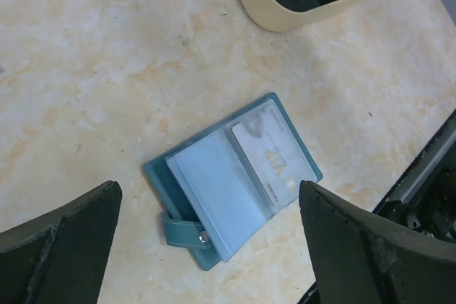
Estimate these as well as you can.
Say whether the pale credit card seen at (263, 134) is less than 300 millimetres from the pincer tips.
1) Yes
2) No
1)

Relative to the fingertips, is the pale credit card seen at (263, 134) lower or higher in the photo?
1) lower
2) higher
2)

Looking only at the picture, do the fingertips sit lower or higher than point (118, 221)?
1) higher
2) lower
1)

